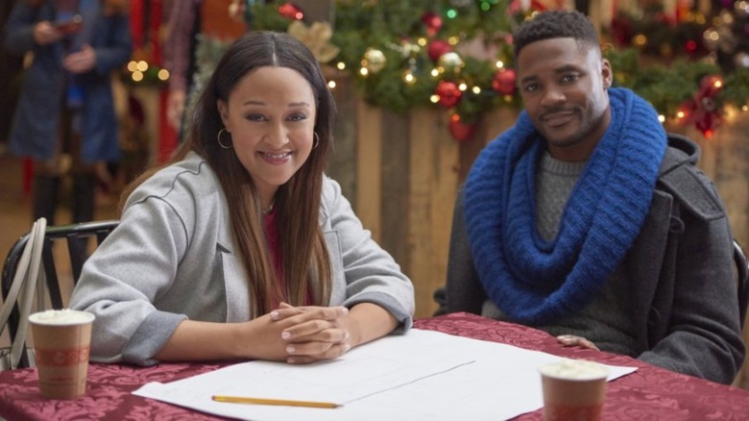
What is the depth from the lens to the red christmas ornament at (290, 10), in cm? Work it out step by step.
Edge pixels: (278, 8), (304, 14)
Physical size across the line of sight: about 10.4 cm
Size in pixels = sqrt((304 - 278)^2 + (14 - 8)^2) = 27 px
Focal length: about 1050 px
Distance from the camera = focal length * physical size / size in pixels = 1050 * 10.4 / 27 = 404.4 cm
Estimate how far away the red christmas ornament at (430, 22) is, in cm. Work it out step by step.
Edge pixels: (431, 11), (431, 36)
Physical size across the line of sight: about 10.6 cm
Size in pixels = 36 - 11 = 25 px
Distance from the camera = focal length * physical size / size in pixels = 1050 * 10.6 / 25 = 445.2 cm
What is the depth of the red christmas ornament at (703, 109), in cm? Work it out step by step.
Edge pixels: (713, 74), (705, 137)
Physical size across the line of sight: about 19.5 cm
Size in pixels = sqrt((713 - 705)^2 + (137 - 74)^2) = 64 px
Distance from the camera = focal length * physical size / size in pixels = 1050 * 19.5 / 64 = 319.9 cm
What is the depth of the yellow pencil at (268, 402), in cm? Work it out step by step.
Edge pixels: (211, 398), (340, 405)
Physical size across the line of sight: about 17.1 cm
Size in pixels = sqrt((340 - 211)^2 + (405 - 398)^2) = 129 px
Distance from the camera = focal length * physical size / size in pixels = 1050 * 17.1 / 129 = 139.2 cm
